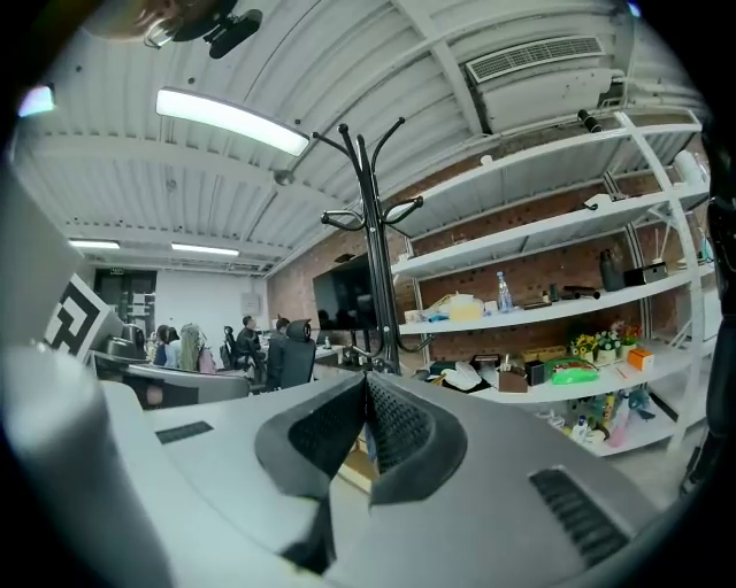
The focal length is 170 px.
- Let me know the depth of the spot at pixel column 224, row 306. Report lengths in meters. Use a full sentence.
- From where the picture was taken, the spot at pixel column 224, row 306 is about 3.664 m away.
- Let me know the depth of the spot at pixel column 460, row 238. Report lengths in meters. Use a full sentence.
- From where the picture was taken, the spot at pixel column 460, row 238 is about 1.125 m away.
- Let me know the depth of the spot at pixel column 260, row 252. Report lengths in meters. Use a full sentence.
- From where the picture was taken, the spot at pixel column 260, row 252 is about 3.136 m away.
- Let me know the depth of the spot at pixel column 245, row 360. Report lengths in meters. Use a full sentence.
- From where the picture was taken, the spot at pixel column 245, row 360 is about 2.541 m away.
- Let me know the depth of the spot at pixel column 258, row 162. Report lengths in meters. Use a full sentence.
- From where the picture was taken, the spot at pixel column 258, row 162 is about 1.429 m away.
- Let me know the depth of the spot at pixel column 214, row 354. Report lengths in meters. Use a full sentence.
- From where the picture was taken, the spot at pixel column 214, row 354 is about 3.241 m away.
